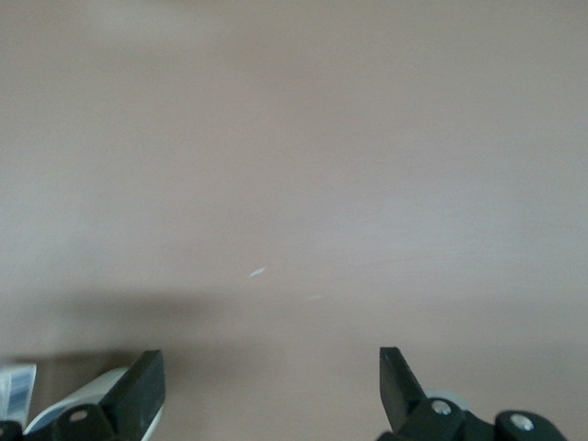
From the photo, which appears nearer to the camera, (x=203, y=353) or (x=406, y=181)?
(x=203, y=353)

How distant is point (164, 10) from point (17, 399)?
16.98 inches

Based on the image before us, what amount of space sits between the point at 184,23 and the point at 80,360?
0.375 meters

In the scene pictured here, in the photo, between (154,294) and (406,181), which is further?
(406,181)

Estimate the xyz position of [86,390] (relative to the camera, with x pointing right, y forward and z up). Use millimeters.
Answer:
(-192, 336, -157)

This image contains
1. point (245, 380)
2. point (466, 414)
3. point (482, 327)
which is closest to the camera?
point (466, 414)

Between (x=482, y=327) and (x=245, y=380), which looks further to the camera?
(x=482, y=327)

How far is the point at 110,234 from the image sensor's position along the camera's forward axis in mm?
379

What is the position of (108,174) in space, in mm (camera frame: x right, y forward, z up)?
(-196, 386, 48)

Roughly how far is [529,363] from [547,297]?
7.6 cm

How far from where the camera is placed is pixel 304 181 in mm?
402

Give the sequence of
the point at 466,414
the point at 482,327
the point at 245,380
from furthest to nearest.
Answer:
1. the point at 482,327
2. the point at 245,380
3. the point at 466,414

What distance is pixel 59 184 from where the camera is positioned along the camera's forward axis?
38.1cm

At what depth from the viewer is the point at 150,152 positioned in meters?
0.392

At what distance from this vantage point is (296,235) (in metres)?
0.394

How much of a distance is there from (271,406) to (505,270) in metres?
0.295

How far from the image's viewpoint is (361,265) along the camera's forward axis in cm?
39.6

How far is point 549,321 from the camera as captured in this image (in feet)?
1.322

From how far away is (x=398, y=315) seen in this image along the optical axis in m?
0.392

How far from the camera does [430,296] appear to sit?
397 millimetres

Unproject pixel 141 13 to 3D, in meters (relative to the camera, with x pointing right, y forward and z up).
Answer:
(-0.171, 0.408, 0.232)

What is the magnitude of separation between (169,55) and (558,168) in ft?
1.528

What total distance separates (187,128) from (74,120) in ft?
0.389
